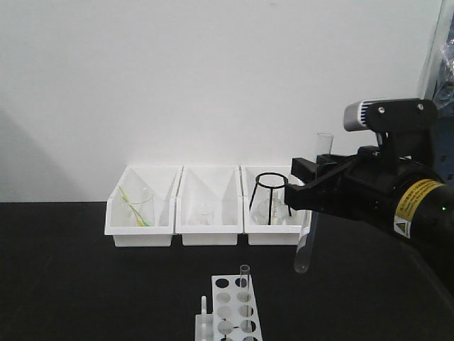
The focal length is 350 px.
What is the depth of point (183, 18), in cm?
82.4
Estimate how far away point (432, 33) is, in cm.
83.7
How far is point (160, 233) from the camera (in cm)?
79.5
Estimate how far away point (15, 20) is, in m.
0.814
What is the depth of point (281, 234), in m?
0.803
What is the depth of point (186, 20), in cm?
82.5
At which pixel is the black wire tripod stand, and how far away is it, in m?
(258, 183), 0.980 m
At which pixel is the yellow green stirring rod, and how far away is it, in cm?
(140, 219), 90.3 cm
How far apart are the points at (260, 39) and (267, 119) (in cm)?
20.1
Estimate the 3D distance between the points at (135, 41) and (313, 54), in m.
0.437
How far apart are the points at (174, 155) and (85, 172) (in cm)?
26.2
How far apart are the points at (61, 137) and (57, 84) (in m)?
0.141
